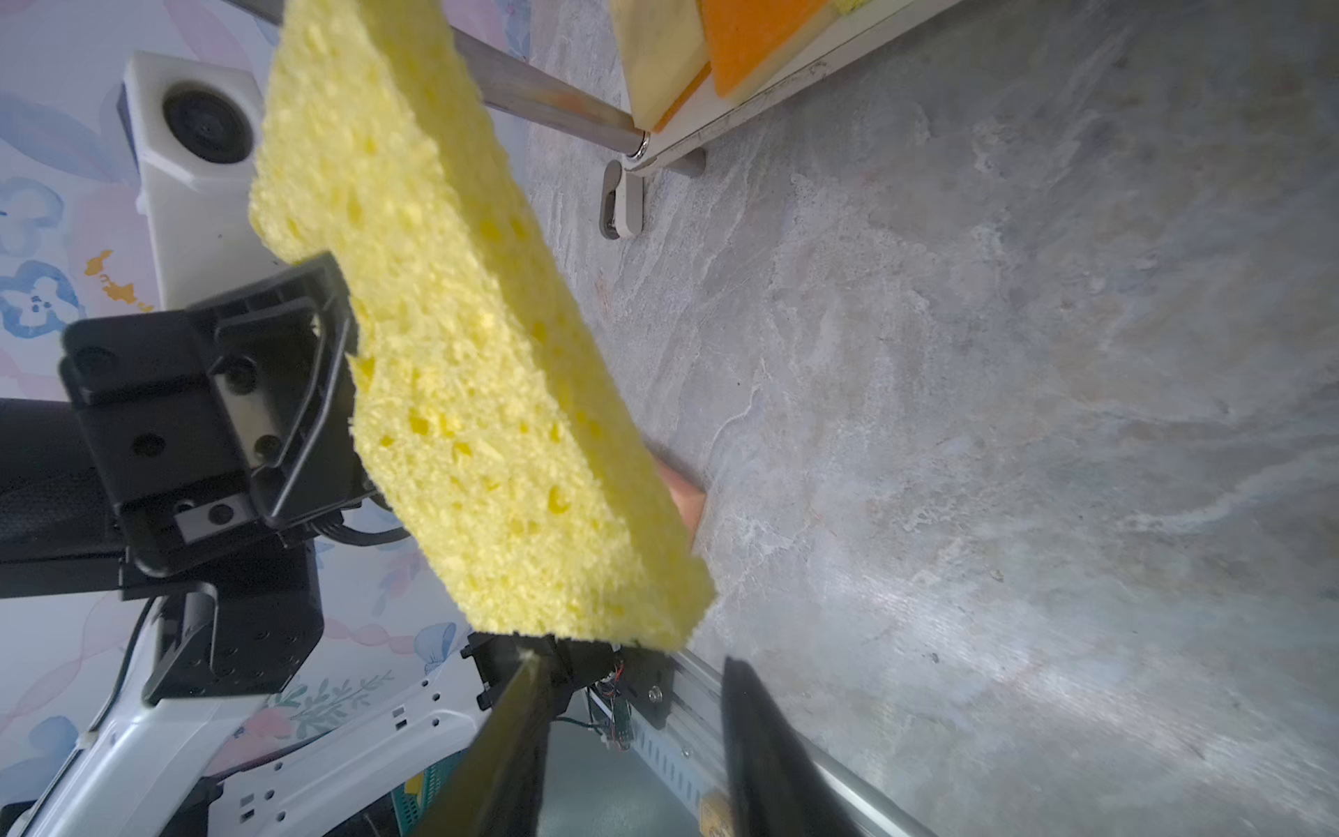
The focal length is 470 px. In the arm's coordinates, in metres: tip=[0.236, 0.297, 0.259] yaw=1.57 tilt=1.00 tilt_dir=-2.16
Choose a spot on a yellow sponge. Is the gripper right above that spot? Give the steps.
Yellow sponge: at (504, 455)
Going straight down, the gripper lands at: (995, 525)
Gap right in the image ≈ -0.014 m
Gap up in the image ≈ 0.044 m
Image right, in the arm's axes = (cos(yaw), sin(yaw)) = (cos(1.57), sin(1.57)) = (0.001, 1.000)
Image up, in the arm's axes = (-sin(yaw), cos(yaw)) = (-1.000, 0.001)
Move = gap right * image right + gap up * image up = -0.014 * (0.001, 1.000) + 0.044 * (-1.000, 0.001) = (-0.044, -0.014) m
Target = tip + move = (0.236, 0.297) + (-0.044, -0.014) = (0.192, 0.283) m
Length of the move = sqrt((-0.044)^2 + (-0.014)^2) = 0.046 m
Lined up (within 0.02 m)? 0.046 >= 0.02, so no
